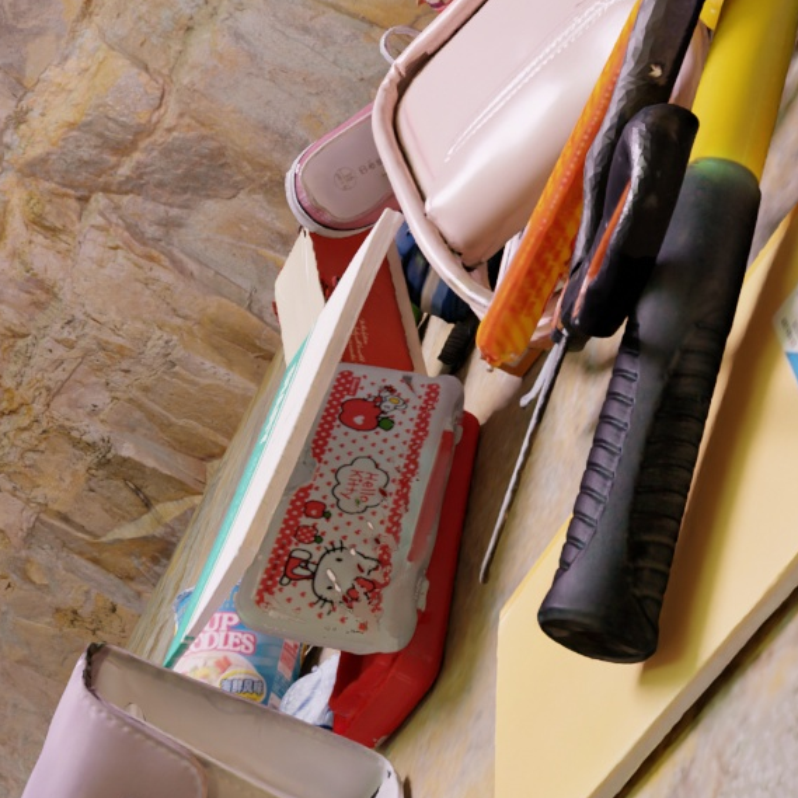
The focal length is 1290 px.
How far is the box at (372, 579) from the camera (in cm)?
63.6
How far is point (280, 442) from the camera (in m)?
0.624
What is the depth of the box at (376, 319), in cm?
82.1
